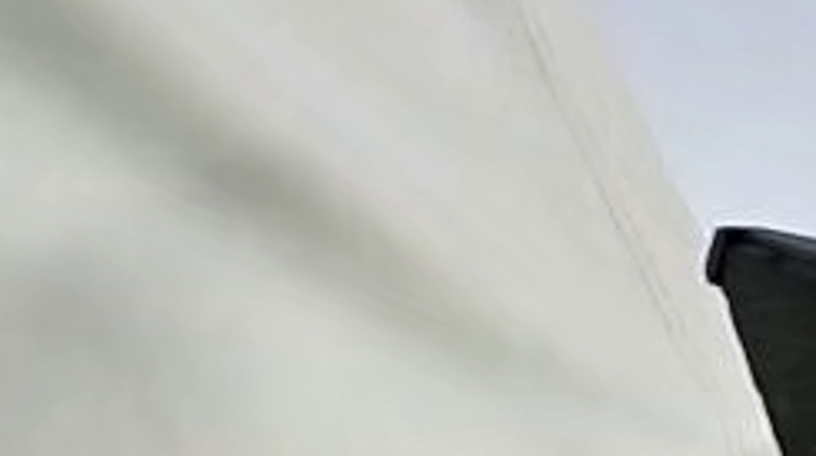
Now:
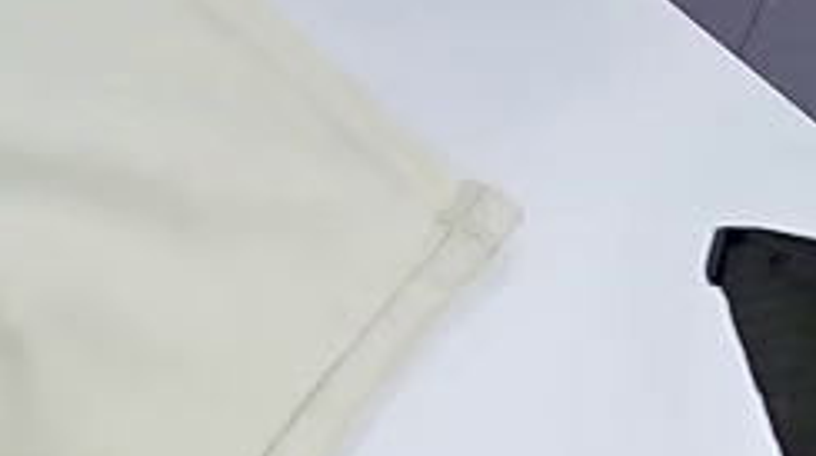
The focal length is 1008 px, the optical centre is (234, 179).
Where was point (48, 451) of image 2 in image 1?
[422, 431]
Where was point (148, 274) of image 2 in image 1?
[556, 244]
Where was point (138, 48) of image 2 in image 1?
out of view
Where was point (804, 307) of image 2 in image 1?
on the gripper
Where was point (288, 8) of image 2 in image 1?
out of view
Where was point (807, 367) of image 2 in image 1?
on the gripper
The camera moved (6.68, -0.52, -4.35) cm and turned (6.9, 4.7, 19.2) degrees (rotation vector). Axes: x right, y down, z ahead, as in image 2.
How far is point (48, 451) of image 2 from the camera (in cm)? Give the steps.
In image 1: (422, 431)
Lens distortion: small
Corrected for the turn = (422, 431) rotated by (-6.9, -4.7, -19.2) degrees = (438, 493)
Shift in x = 438 - 48 = 390 px
Pixels from centre = 438 - 234 = 204 px
Depth = (focal length * move right - pixels from centre * move ahead) / shift = (1008 * 6.68 - 204 * (-4.35)) / 390 = (6733.44 - (-887.4)) / 390 = 7620.84 / 390 = 19.5 cm
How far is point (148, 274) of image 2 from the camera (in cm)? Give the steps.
In image 1: (556, 244)
Lens distortion: small
Corrected for the turn = (556, 244) rotated by (-6.9, -4.7, -19.2) degrees = (494, 267)
Shift in x = 494 - 148 = 346 px
Pixels from centre = 494 - 234 = 260 px
Depth = (focal length * move right - pixels from centre * move ahead) / shift = (1008 * 6.68 - 260 * (-4.35)) / 346 = (6733.44 - (-1131)) / 346 = 7864.44 / 346 = 22.7 cm
